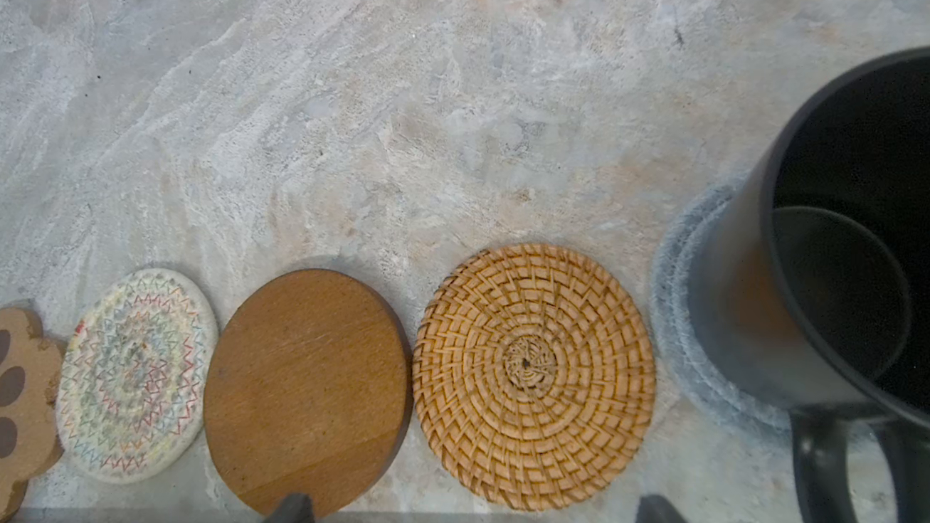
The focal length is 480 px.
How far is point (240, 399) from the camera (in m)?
0.236
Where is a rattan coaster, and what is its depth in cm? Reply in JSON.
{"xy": [535, 371], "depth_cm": 20.9}
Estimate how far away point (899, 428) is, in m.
0.108
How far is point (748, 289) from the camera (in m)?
0.123
